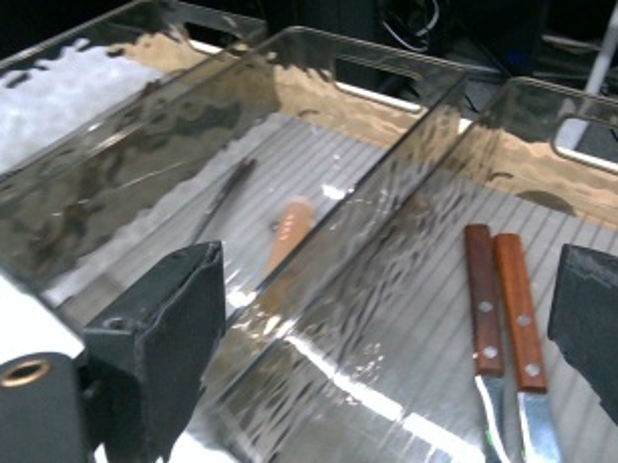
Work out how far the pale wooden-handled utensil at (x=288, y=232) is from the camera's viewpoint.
The depth is 0.292 meters.

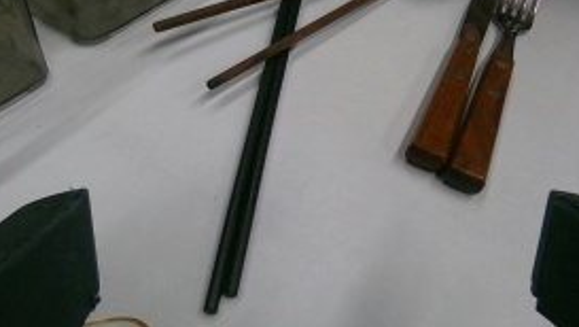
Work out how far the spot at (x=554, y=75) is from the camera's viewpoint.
The depth is 0.259 meters.

